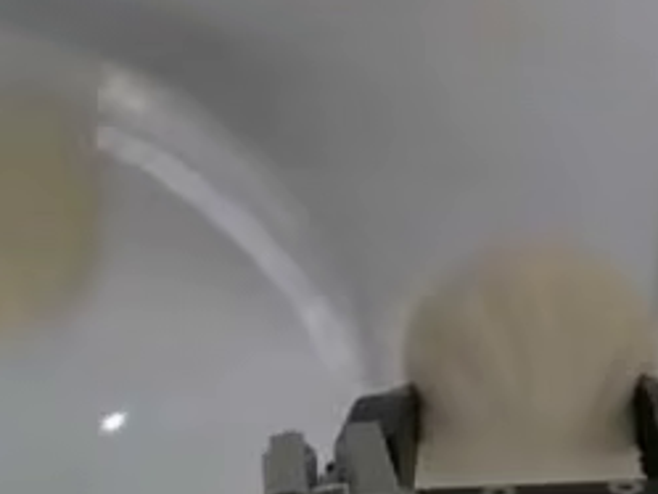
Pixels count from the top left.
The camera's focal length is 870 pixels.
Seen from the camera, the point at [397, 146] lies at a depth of 39.0 centimeters.
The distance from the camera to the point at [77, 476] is 35.5 centimeters.
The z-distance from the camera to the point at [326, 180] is 37.8 centimeters.
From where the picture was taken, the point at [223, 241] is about 36.3 centimeters away.
